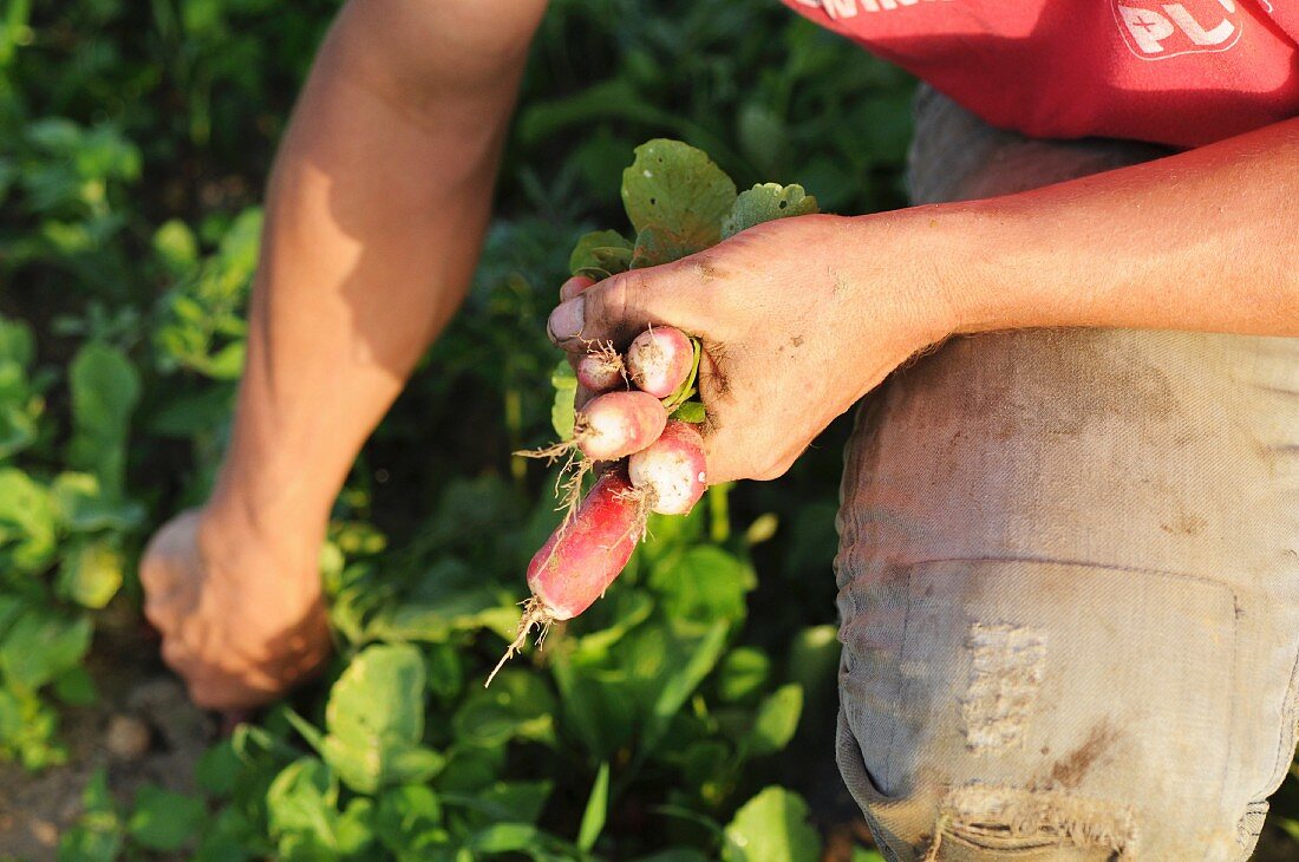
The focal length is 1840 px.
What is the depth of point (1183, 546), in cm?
38.4
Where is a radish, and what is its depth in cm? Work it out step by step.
Location: (581, 557)
Edges: (484, 684), (631, 484)
Span in the image = √((631 − 484)² + (684 − 484)²) = 248 px
True span ≈ 5.2 cm
Distance = focal length × true span ÷ span in the image = 1840 × 5.2 ÷ 248 = 38.6 cm
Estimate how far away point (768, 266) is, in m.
0.38
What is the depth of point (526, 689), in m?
0.50
